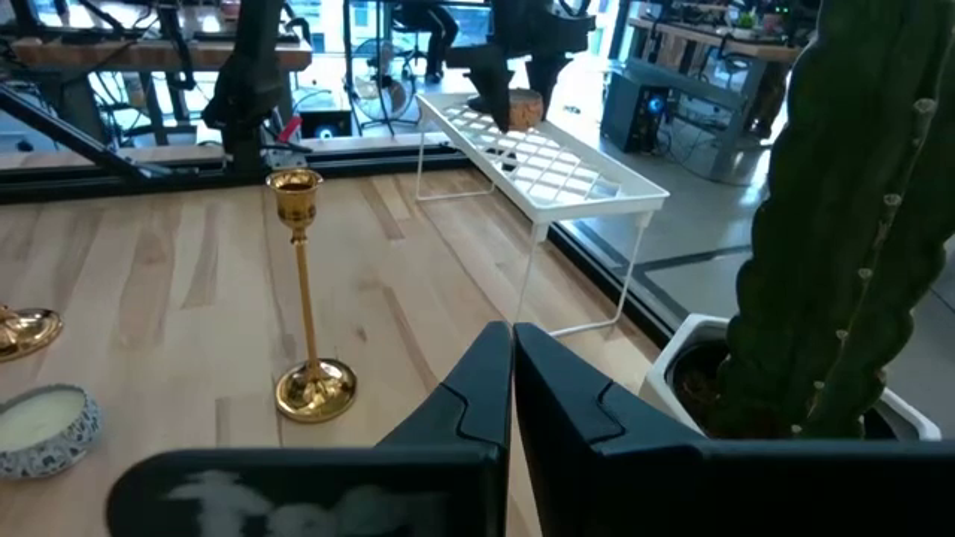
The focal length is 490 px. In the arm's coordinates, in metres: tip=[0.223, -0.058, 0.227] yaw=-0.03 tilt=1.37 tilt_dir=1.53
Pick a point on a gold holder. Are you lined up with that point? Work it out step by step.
Gold holder: at (317, 387)
Where the gripper would land, going straight down: below the picture
Gap right in the picture ≈ -0.128 m
Gap up in the picture ≈ 0.192 m
Picture right, in the arm's axes = (cos(yaw), sin(yaw)) = (cos(-0.03), sin(-0.03)) = (1.000, -0.030)
Picture up, in the arm's axes = (-sin(yaw), cos(yaw)) = (0.030, 1.000)
Move = gap right × picture right + gap up × picture up = -0.128 × (1.000, -0.030) + 0.192 × (0.030, 1.000) = (-0.122, 0.196) m
Goal = tip + move = (0.223, -0.058) + (-0.122, 0.196) = (0.101, 0.138) m
Length of the move = √((-0.122)² + 0.196²) = 0.231 m
Lined up (within 0.02 m)? 0.231 ≥ 0.02, so no
